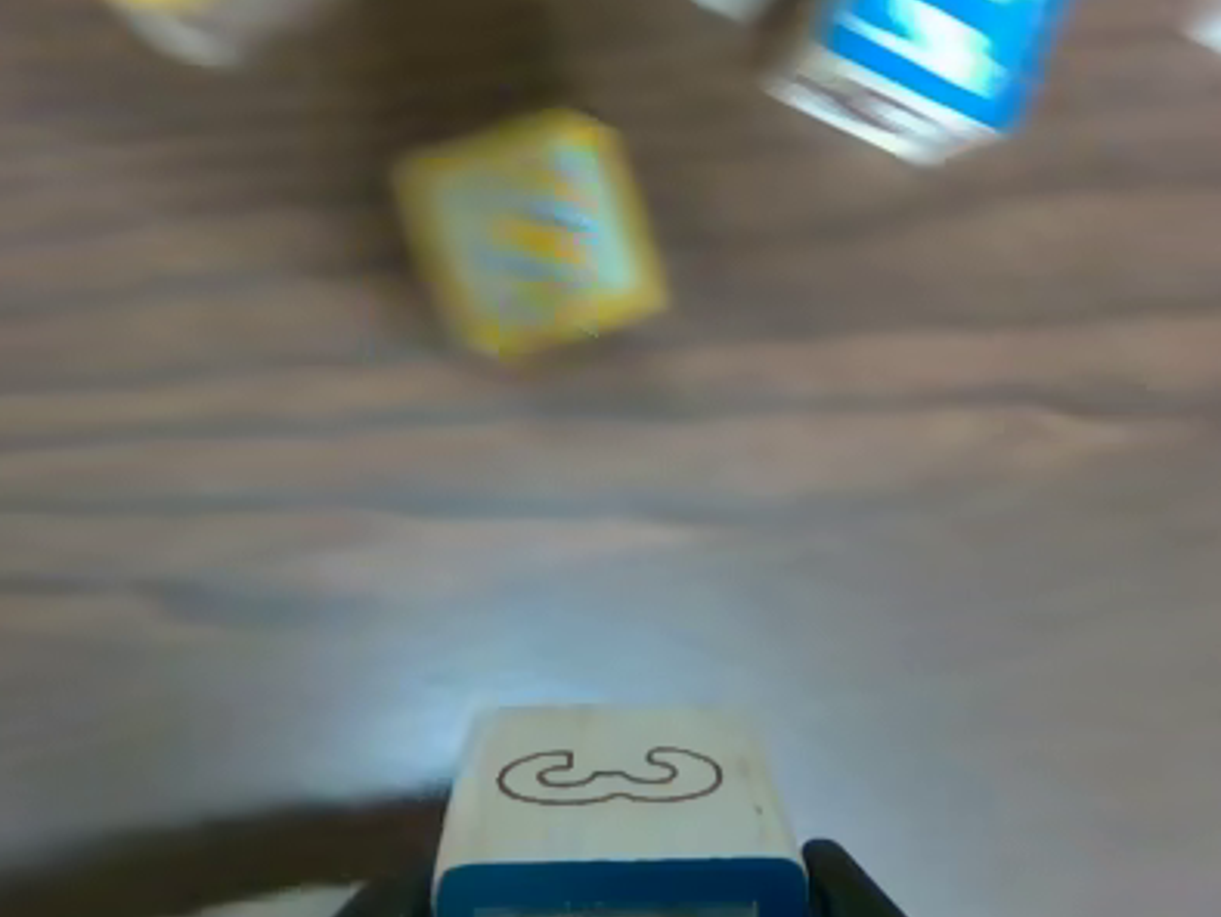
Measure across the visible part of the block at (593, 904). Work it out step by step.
Physical size ≈ 2.9 cm
Edge pixels: (435, 904), (804, 904)
Apparent size = 804 - 435 = 369 px
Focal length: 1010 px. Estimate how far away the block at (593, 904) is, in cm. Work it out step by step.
Distance from the camera = focal length × physical size / apparent size = 1010 × 2.9 / 369 = 7.9 cm
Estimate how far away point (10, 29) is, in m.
0.165
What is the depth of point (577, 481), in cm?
19.2
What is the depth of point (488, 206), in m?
0.151
